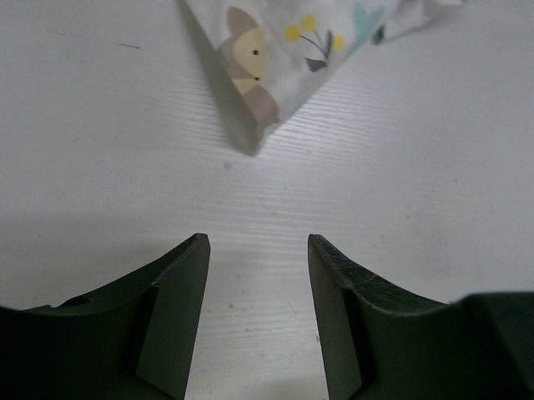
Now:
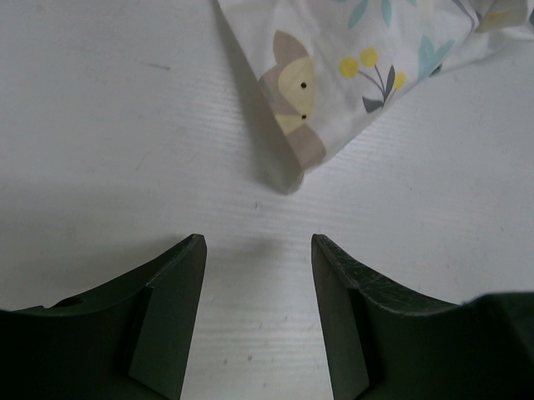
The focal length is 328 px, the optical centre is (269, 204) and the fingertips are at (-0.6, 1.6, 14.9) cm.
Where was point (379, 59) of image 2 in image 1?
[317, 24]
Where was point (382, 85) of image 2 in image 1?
[321, 46]
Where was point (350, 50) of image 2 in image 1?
[292, 18]
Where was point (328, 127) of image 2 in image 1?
[278, 86]
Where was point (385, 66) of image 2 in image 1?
[322, 29]
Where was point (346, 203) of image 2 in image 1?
[308, 161]
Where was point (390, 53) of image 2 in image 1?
[326, 18]
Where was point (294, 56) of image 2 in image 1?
[245, 27]
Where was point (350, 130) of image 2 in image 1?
[297, 87]
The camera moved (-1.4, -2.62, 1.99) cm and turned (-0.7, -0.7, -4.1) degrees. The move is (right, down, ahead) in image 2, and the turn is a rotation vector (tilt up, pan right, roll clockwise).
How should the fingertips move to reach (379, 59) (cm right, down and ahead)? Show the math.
Same point in image 1: (317, 24)
Lens distortion: small
With the camera's turn undone = (317, 24) rotated by (0.7, 0.7, 4.1) degrees = (334, 22)
Shift in x = 334 - 379 = -45 px
Pixels from centre = 334 - 269 = 65 px
Depth = (focal length * move right - pixels from centre * move ahead) / shift = (328 * (-1.4) - 65 * 1.99) / (-45) = (-459.2 - 129.35) / (-45) = -588.55 / (-45) = 13.1 cm
Right of the camera = (x - centre x) * depth / focal length = (379 - 269) * 13.1 / 328 = 4.4 cm
Down from the camera = (y - centre y) * depth / focal length = (59 - 204) * 13.1 / 328 = -5.8 cm
Offset = (right, down, depth) - fingertips = (4.4, -5.8, 13.1) - (-0.6, 1.6, 14.9) = (5.0, -7.4, -1.8) cm
Between the fingers? no
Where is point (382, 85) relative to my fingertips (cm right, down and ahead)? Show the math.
Same point in image 1: (321, 46)
Lens distortion: small
With the camera's turn undone = (321, 46) rotated by (0.7, 0.7, 4.1) degrees = (337, 45)
Shift in x = 337 - 382 = -45 px
Pixels from centre = 337 - 269 = 68 px
Depth = (focal length * move right - pixels from centre * move ahead) / shift = (328 * (-1.4) - 68 * 1.99) / (-45) = (-459.2 - 135.32) / (-45) = -594.52 / (-45) = 13.2 cm
Right of the camera = (x - centre x) * depth / focal length = (382 - 269) * 13.2 / 328 = 4.5 cm
Down from the camera = (y - centre y) * depth / focal length = (85 - 204) * 13.2 / 328 = -4.8 cm
Offset = (right, down, depth) - fingertips = (4.5, -4.8, 13.2) - (-0.6, 1.6, 14.9) = (5.1, -6.4, -1.7) cm
Between the fingers? no
